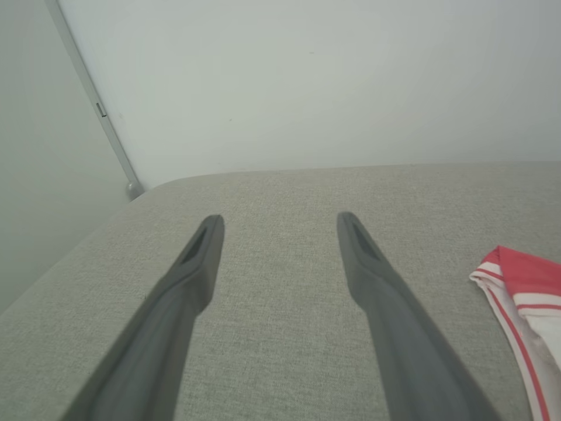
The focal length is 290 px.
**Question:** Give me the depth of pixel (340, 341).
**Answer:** Roughly 8.2 inches from the viewpoint.

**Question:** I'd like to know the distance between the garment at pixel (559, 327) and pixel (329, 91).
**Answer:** Just about 21.4 inches.

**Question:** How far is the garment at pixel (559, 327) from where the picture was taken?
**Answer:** The camera is 6.5 inches from the garment at pixel (559, 327).

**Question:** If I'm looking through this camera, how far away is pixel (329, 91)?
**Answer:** Maybe 23.4 inches.

